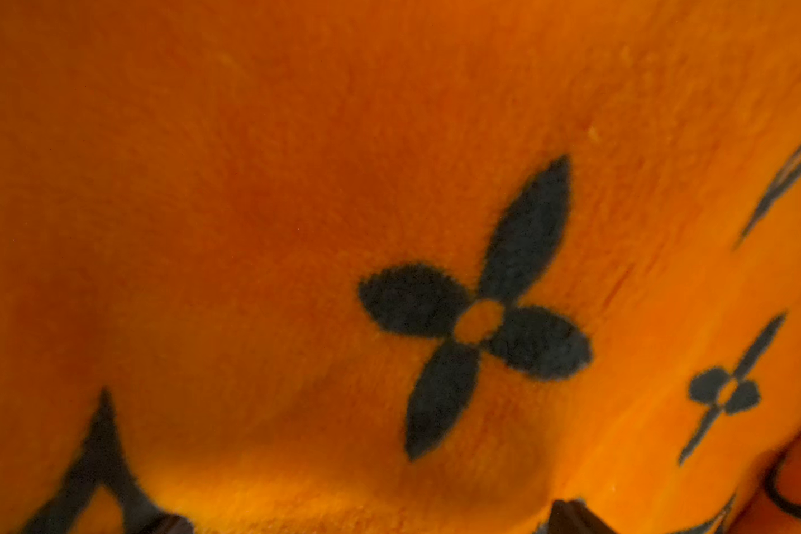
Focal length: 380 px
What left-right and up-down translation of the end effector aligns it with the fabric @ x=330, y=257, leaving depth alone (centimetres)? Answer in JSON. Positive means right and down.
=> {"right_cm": -0.8, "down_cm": -6.4}
